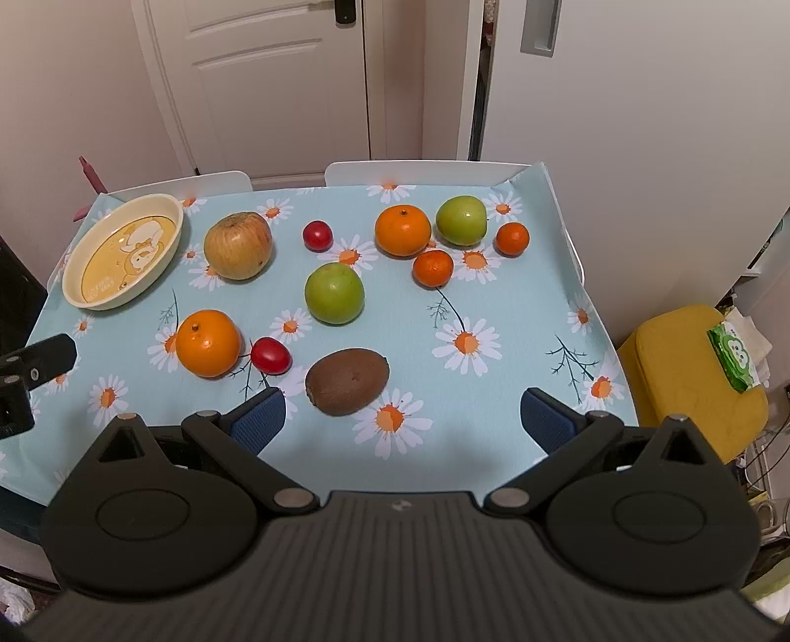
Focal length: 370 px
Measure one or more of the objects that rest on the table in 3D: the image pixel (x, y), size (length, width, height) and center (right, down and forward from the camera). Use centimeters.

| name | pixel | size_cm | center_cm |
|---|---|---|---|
| brown kiwi | [341, 382] | [6.5, 4.4, 3.8] | [-3.6, 5.2, 28.8] |
| orange fruit | [208, 343] | [5.6, 5.0, 4.9] | [-16.2, 2.7, 30.0] |
| red cherry tomato | [269, 355] | [3.4, 2.7, 2.6] | [-10.6, 3.5, 30.8] |
| green fruit | [334, 293] | [4.9, 4.1, 4.6] | [-5.3, -1.9, 33.0] |
| orange fruit | [435, 268] | [3.5, 2.6, 3.0] | [3.7, -4.7, 35.7] |
| orange fruit | [402, 230] | [5.1, 4.7, 4.2] | [0.8, -9.0, 37.8] |
| green fruit | [461, 220] | [5.2, 3.8, 4.7] | [7.0, -10.2, 38.2] |
| orange fruit | [512, 238] | [3.6, 2.5, 3.0] | [12.6, -8.5, 38.1] |
| red cherry tomato | [317, 235] | [3.1, 2.4, 2.3] | [-8.4, -8.8, 38.9] |

